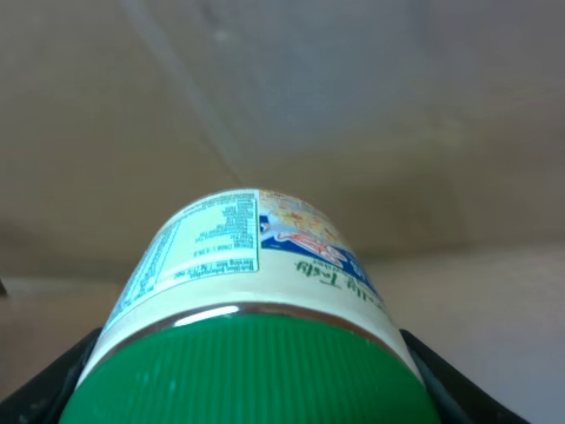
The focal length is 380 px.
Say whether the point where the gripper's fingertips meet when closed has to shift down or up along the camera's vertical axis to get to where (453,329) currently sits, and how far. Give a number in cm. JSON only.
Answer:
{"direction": "down", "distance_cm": 4.6}

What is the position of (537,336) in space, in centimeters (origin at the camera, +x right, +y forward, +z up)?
(15.8, 24.4, -7.7)

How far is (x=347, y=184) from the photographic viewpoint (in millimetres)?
263

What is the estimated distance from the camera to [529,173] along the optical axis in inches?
9.16

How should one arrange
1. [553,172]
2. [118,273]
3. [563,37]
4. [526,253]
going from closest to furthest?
[563,37]
[553,172]
[526,253]
[118,273]

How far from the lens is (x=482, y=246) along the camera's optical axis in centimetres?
28.5

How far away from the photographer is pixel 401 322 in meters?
0.287

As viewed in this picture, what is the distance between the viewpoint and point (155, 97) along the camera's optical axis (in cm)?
23.5

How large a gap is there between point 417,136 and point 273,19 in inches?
4.13

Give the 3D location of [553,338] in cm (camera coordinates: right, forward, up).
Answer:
(16.5, 24.0, -7.7)

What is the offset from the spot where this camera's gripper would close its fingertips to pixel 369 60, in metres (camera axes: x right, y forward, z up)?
(0.050, 0.106, 0.113)

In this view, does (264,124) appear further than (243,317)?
Yes

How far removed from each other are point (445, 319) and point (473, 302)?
0.076 feet

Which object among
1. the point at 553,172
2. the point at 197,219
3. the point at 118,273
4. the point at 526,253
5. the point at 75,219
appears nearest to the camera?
the point at 197,219

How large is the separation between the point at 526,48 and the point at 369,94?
0.244 ft

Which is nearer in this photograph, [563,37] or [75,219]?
[563,37]

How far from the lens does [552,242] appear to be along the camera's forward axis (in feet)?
0.890

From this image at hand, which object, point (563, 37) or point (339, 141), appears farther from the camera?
point (339, 141)

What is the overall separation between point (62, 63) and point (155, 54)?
0.063 metres

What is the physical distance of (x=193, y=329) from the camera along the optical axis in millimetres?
61

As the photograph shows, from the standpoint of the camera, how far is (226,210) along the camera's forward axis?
9.1 cm

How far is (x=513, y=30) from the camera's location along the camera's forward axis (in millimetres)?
180

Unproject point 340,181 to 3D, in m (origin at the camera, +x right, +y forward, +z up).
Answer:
(0.039, 0.262, 0.020)

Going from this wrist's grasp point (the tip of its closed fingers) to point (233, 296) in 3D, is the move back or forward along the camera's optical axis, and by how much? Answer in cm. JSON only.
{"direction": "back", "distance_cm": 2.9}

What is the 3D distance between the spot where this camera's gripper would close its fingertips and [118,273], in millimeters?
365

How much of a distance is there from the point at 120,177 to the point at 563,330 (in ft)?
1.046

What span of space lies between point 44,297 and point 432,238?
50.1cm
